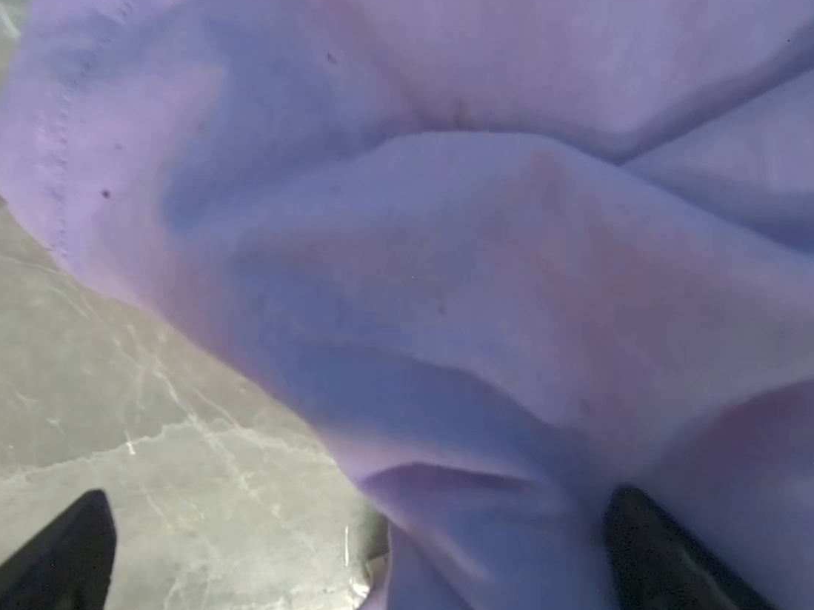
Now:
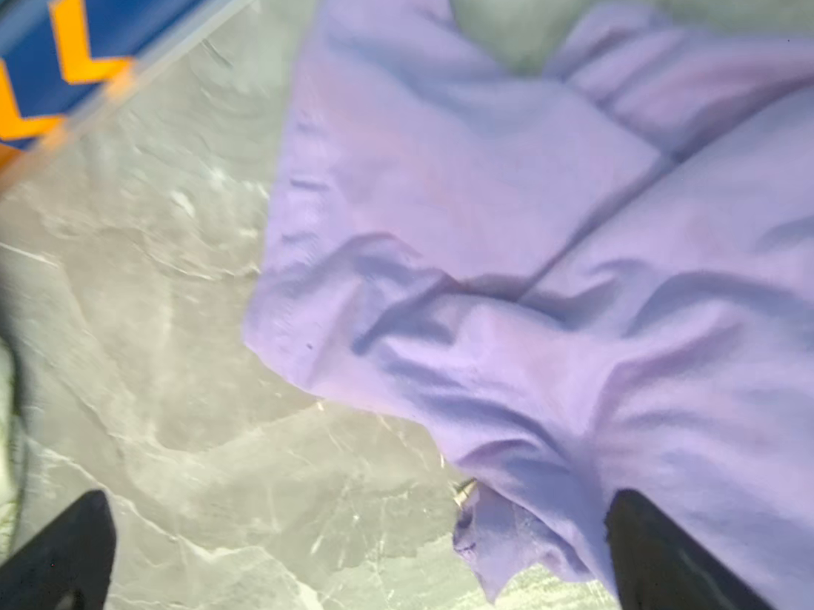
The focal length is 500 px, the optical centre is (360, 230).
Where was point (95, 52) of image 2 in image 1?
out of view
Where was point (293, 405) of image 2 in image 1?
[82, 442]
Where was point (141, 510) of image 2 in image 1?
out of view
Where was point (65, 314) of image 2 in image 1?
out of view
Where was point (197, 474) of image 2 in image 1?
out of view
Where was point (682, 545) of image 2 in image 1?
on the gripper
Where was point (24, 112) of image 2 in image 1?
out of view
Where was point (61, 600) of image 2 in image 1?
on the gripper
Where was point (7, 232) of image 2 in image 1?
out of view
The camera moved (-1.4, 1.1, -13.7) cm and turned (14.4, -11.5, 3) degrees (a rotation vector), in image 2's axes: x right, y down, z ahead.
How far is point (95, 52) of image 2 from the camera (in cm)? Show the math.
Match in image 1: out of view, so can't triangulate
Depth by eye: about 38.7 cm
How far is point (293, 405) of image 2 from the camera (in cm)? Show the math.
Match in image 1: (82, 442)
Lens distortion: small, but non-square pixels can throw off triangulation
Depth by eye: about 28.7 cm
